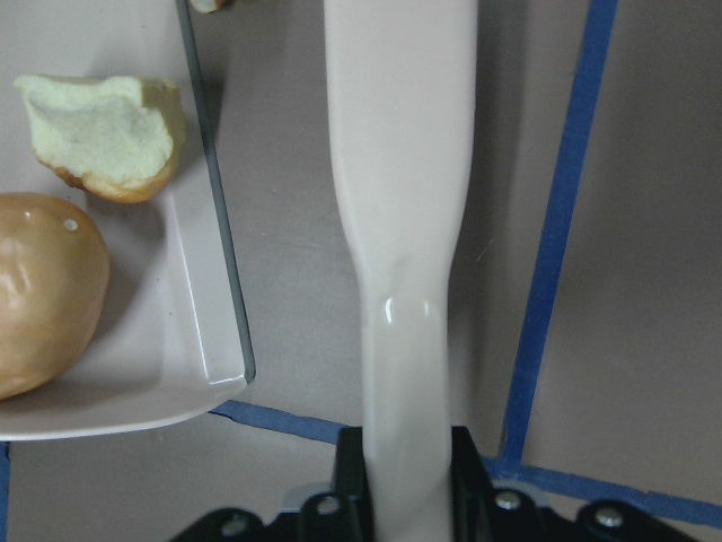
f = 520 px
If you measured from the camera, would point [214, 472] or point [373, 46] be closer? -> point [373, 46]
Who is nearer to the camera, point [44, 228] or point [295, 474]? -> point [44, 228]
Report the depth value at point [493, 106]. -> 8.1 inches
how far point [44, 228] from point [214, 472] -> 5.2 inches
